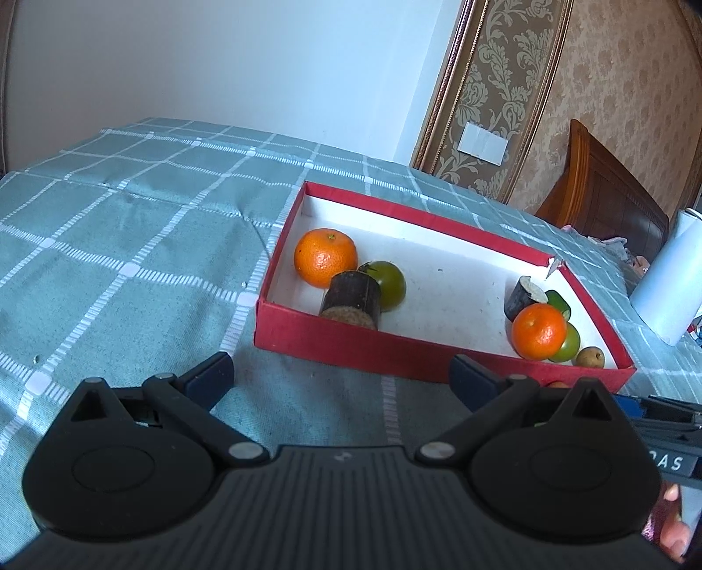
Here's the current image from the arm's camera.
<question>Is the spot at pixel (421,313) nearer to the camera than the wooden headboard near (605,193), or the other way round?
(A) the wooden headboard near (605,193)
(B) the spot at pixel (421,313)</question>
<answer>B</answer>
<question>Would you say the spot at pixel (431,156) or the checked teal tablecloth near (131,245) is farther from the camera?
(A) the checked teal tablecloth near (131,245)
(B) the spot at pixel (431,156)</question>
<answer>B</answer>
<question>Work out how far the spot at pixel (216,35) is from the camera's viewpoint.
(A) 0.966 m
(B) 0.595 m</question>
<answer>B</answer>
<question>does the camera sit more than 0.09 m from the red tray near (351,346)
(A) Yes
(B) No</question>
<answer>A</answer>
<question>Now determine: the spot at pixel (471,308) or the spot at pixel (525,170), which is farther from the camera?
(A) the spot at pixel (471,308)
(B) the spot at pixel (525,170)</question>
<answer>B</answer>
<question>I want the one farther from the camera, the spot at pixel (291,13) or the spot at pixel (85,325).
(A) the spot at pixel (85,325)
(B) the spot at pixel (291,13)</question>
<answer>B</answer>
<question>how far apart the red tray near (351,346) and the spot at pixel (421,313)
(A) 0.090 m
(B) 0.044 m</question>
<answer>A</answer>
